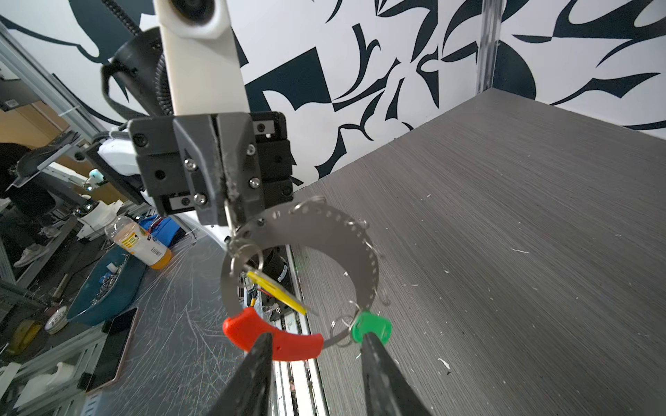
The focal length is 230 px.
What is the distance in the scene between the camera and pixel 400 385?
0.209 ft

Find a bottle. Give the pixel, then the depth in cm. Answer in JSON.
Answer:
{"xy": [139, 243], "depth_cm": 63.3}

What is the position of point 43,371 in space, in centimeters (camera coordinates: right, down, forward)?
(-68.3, 37.5, 57.7)

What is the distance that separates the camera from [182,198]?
17.4 centimetres

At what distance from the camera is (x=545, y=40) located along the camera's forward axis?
0.549m

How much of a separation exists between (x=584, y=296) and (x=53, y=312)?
11.087 feet

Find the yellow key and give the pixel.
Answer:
(278,291)

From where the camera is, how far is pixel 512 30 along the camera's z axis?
0.608 m

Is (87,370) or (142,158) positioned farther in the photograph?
(87,370)

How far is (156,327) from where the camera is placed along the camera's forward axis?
21.70 inches

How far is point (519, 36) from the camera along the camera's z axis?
598 mm

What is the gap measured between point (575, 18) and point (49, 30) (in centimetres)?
104.7

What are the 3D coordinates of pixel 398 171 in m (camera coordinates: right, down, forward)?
(0.208, -0.094, 0.605)

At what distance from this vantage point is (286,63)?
0.578 m

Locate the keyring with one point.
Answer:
(346,237)

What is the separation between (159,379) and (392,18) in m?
0.919

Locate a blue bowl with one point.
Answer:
(104, 284)

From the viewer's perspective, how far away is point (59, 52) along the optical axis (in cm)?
46.2

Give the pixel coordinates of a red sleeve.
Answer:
[284,342]

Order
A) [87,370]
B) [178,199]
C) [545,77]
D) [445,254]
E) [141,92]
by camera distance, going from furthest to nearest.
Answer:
[545,77]
[87,370]
[445,254]
[141,92]
[178,199]

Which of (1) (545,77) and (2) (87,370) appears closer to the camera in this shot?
(2) (87,370)

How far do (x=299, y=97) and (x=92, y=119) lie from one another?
482 millimetres

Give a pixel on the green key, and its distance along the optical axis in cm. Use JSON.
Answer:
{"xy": [371, 324], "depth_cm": 16.5}
